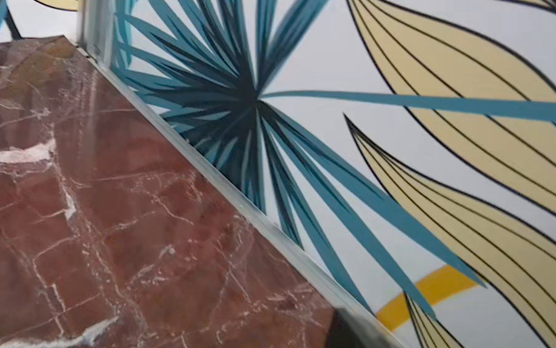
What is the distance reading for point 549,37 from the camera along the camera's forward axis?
253 mm

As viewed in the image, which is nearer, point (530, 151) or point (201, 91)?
point (530, 151)

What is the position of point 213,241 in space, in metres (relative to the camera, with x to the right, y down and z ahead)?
(-0.047, 0.044, 0.304)

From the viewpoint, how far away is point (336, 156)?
1.150 feet

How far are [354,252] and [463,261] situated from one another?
0.243 ft

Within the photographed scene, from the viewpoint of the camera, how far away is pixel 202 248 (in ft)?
0.972

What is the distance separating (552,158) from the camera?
27.3cm

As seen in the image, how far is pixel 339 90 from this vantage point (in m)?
0.331

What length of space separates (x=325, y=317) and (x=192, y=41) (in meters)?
0.260

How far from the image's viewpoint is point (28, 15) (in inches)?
17.08

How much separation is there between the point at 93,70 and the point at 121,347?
0.295m

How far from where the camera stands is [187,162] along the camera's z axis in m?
0.358

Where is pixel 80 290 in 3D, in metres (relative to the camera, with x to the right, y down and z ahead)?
(-0.115, 0.066, 0.237)

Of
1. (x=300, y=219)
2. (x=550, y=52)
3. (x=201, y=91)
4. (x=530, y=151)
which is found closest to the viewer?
(x=550, y=52)

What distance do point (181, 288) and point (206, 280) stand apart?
0.018m

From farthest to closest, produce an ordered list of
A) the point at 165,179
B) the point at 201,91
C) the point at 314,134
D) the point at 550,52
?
the point at 201,91 → the point at 314,134 → the point at 165,179 → the point at 550,52

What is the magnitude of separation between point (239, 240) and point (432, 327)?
0.461 ft

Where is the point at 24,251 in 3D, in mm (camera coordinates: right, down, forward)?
(-156, 48, 238)

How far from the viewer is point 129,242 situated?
27.5 cm

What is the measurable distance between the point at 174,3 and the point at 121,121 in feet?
0.445

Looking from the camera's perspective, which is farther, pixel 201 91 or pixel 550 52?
pixel 201 91

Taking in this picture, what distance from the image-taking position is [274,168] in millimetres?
395

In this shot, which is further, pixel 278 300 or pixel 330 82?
pixel 330 82
